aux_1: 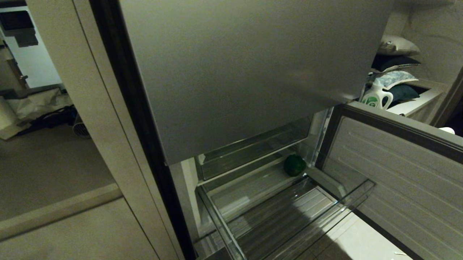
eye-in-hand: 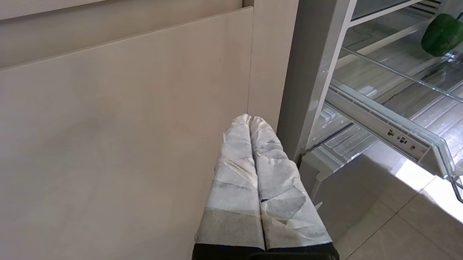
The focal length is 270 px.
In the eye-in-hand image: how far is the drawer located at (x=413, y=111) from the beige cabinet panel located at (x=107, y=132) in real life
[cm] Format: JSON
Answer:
{"value_cm": 59.5}
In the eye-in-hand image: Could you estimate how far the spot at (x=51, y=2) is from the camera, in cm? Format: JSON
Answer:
{"value_cm": 15.1}
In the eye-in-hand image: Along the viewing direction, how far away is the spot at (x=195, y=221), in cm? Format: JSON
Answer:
{"value_cm": 40.7}
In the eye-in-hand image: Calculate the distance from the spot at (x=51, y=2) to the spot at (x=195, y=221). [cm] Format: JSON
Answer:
{"value_cm": 33.7}
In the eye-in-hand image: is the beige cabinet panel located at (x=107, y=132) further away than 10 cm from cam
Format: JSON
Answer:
{"value": true}
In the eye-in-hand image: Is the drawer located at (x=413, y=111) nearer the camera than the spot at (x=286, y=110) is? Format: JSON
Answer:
{"value": false}
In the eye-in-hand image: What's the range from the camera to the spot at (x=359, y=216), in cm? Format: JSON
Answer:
{"value_cm": 104.2}
